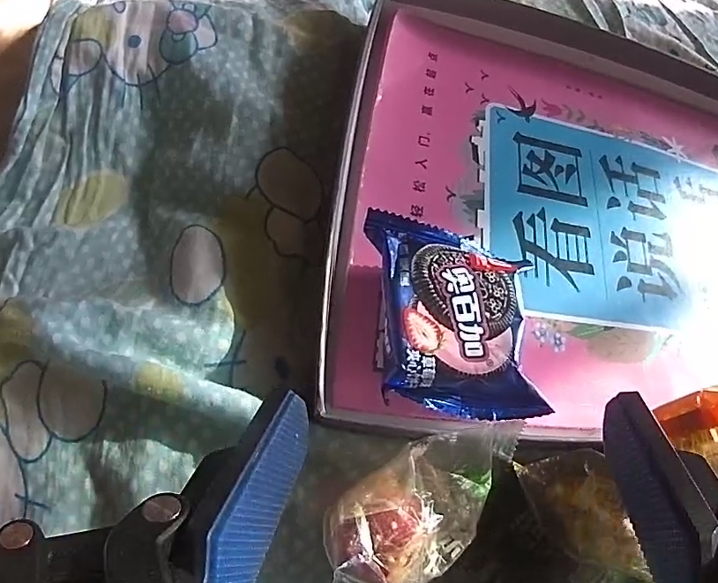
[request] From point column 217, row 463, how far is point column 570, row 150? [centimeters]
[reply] about 23.3 centimetres
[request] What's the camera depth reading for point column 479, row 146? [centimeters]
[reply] about 24.7 centimetres
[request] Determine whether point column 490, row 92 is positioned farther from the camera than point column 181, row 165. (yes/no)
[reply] yes
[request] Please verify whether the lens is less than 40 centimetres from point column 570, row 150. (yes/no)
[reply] yes
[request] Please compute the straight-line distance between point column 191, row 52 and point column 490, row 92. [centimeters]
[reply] about 15.1 centimetres
